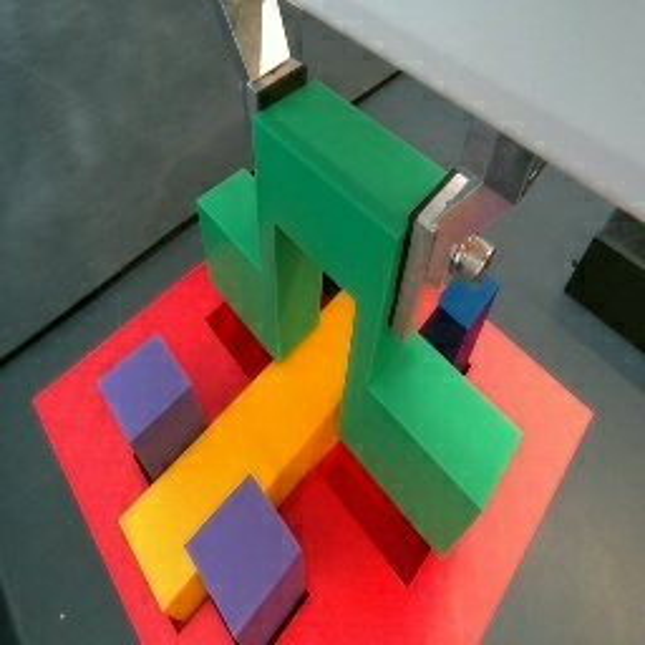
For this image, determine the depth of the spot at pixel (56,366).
Approx. 30.1 cm.
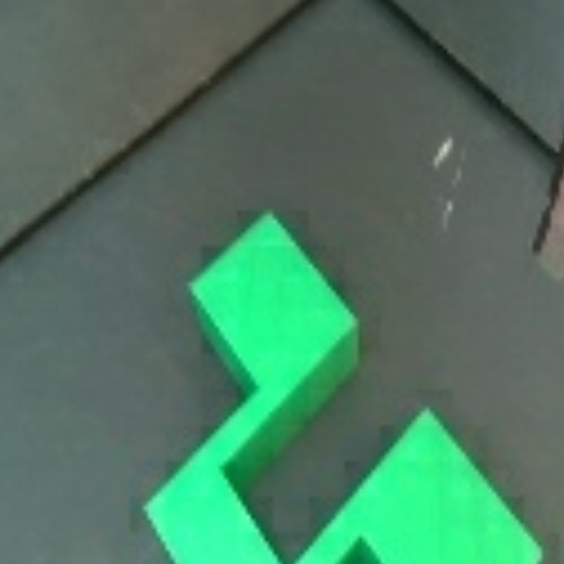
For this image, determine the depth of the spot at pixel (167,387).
Approx. 32.8 cm.
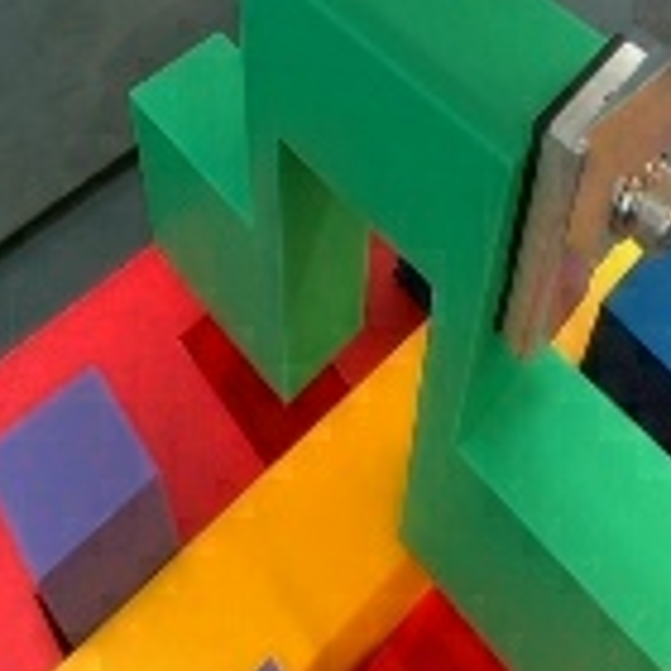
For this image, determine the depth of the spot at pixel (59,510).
Approx. 16.2 cm.
